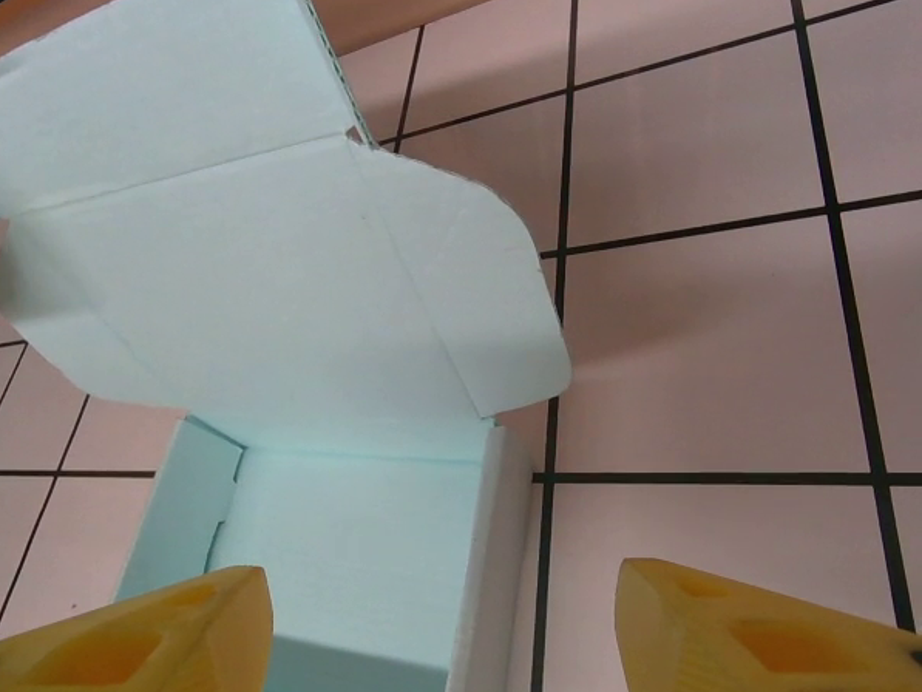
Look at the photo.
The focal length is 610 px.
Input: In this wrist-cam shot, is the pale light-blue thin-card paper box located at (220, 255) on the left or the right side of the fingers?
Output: left
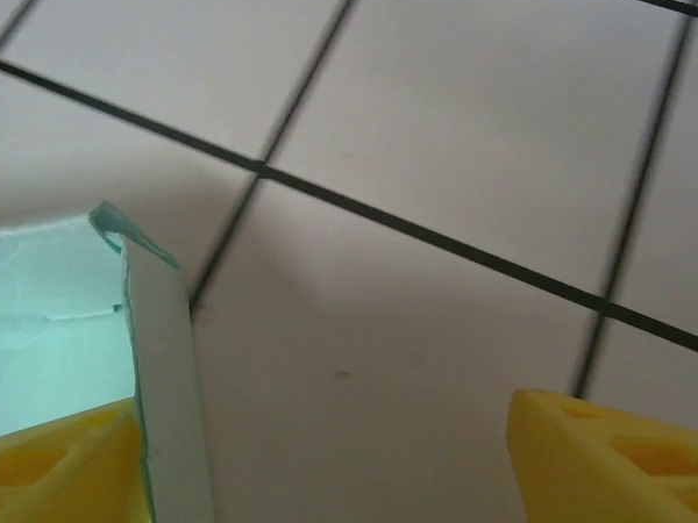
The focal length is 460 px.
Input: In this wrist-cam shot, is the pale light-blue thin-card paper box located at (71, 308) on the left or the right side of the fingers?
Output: left
